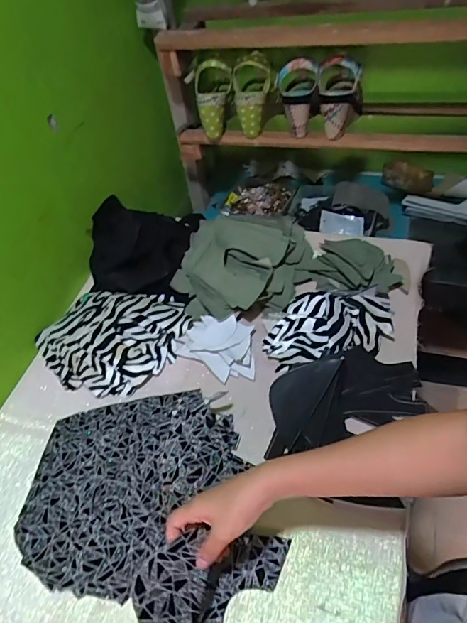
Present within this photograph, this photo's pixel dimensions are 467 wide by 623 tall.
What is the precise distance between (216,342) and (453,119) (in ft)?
2.487

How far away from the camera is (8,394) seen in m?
0.681

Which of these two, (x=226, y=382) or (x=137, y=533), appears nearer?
(x=137, y=533)

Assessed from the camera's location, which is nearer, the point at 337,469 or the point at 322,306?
the point at 337,469

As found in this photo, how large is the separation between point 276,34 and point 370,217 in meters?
0.418

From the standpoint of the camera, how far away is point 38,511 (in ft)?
1.790

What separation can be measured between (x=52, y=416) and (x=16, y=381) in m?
0.098

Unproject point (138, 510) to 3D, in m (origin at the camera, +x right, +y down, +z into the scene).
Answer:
(-0.120, 0.249, 0.536)

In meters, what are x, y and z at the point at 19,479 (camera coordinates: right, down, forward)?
(-0.299, 0.234, 0.599)

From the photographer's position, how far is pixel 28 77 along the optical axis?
2.236 feet

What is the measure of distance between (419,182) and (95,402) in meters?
0.990

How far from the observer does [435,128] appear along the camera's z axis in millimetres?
1033

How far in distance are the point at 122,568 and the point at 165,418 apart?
7.71 inches

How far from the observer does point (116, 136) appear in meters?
0.952

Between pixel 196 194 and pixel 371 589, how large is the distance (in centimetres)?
99.2

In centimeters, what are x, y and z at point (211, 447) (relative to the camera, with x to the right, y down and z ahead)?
(-2.9, 18.0, 56.6)

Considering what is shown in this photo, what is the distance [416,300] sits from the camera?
74.5 cm

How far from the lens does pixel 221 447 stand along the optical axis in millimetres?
566

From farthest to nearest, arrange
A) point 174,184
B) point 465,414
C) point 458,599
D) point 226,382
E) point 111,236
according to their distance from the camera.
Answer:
point 174,184
point 111,236
point 226,382
point 458,599
point 465,414

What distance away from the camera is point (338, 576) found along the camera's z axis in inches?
18.92

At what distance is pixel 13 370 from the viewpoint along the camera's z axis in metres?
0.686

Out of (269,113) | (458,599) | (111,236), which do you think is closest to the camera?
(458,599)

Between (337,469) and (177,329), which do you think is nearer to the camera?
(337,469)
